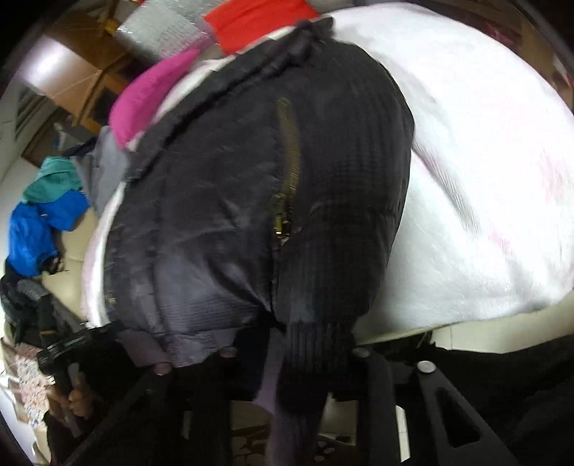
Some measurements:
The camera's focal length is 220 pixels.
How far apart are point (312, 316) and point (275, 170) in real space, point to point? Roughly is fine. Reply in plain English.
Around 4 in, point to point.
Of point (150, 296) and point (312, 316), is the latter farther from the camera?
no
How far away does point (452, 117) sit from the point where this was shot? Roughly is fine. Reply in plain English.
The depth is 4 in.
